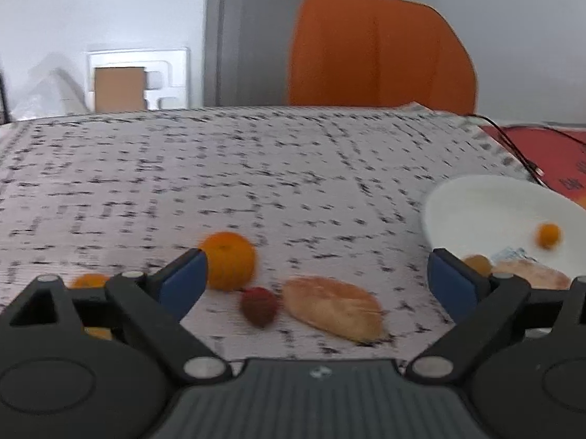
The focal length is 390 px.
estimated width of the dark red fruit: 0.026 metres
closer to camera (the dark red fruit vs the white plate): The dark red fruit
